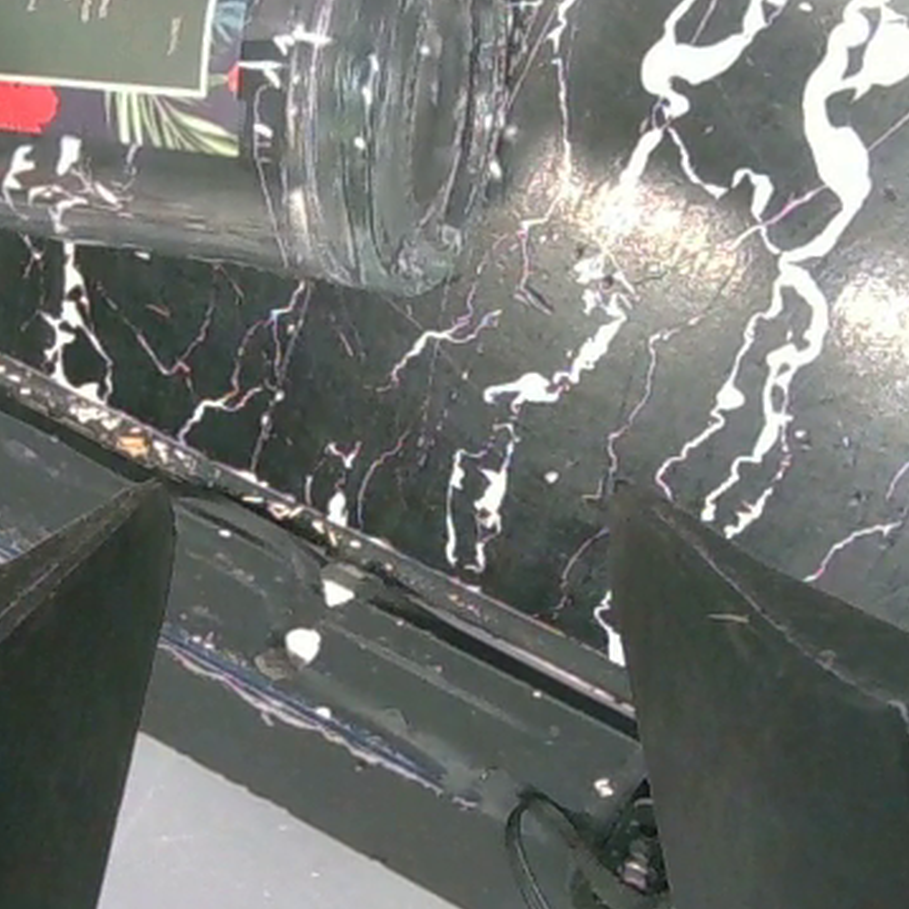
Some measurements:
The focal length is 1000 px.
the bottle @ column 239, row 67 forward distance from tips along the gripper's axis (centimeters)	9
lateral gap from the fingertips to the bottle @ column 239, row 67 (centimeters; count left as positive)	+3
